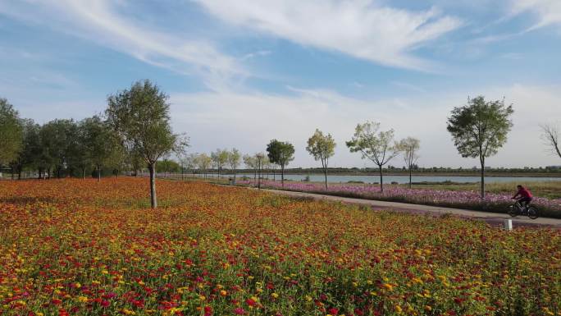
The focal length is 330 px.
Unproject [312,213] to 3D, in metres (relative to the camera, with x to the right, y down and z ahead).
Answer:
(1.55, 2.67, 15.68)

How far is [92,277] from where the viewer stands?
18.2 feet

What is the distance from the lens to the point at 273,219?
12.9 m

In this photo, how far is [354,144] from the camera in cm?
3516

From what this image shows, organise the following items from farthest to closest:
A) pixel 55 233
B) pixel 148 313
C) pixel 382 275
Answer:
pixel 55 233
pixel 382 275
pixel 148 313

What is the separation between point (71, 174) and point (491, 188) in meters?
69.9

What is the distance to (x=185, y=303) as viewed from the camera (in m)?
4.24

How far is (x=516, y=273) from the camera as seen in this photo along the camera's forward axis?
7266 mm

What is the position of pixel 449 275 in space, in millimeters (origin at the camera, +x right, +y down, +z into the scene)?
(3067, 2124, 5934)

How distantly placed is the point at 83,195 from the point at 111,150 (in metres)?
5.27

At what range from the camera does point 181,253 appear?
7.05 meters

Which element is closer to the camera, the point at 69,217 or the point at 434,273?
the point at 434,273

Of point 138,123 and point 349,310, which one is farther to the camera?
point 138,123

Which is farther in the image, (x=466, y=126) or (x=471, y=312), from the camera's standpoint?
(x=466, y=126)

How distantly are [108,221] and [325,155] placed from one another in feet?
108

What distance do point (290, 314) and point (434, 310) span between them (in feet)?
7.36

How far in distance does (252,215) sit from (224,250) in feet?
23.1

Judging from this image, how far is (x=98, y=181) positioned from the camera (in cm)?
3981

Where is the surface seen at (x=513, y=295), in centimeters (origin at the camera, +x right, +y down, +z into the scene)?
(419, 249, 591)

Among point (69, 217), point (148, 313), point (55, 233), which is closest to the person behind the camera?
point (148, 313)

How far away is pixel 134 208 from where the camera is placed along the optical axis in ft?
57.8

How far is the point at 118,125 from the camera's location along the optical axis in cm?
1903

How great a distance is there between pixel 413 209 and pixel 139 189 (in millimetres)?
22581
